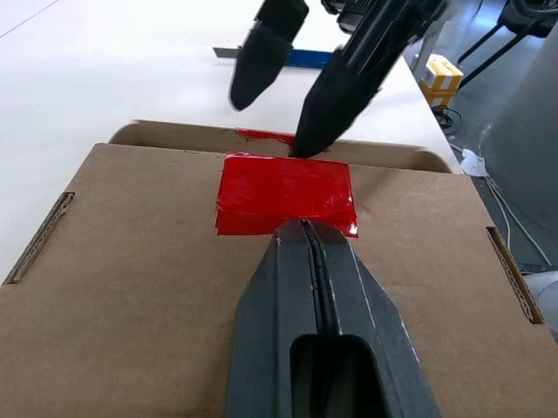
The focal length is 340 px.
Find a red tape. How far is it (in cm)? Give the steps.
Pixel: (266, 192)
Endpoints: (218, 193), (352, 195)
Size in the image = sqrt((352 - 218)^2 + (195 - 193)^2) = 134 px
True size ≈ 4.6 cm
Depth = focal length * true size / size in the image = 340 * 4.6 / 134 = 11.7 cm
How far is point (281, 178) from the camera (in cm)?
12.1
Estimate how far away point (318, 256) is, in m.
0.079
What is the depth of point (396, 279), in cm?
9.6
